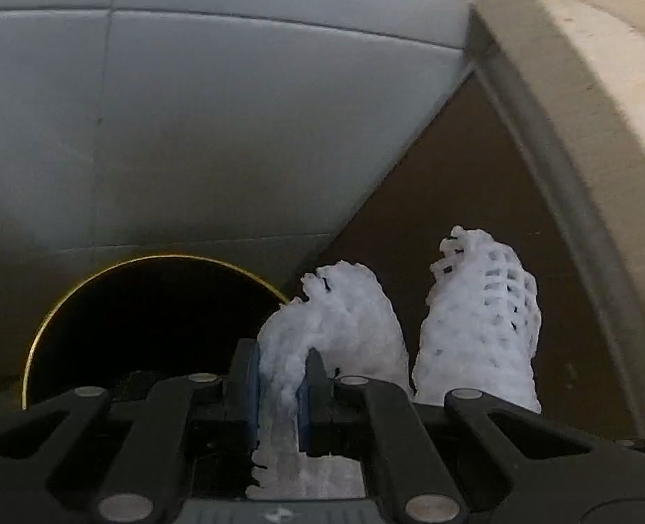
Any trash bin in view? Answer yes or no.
yes
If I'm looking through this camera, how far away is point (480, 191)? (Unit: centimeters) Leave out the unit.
32.3
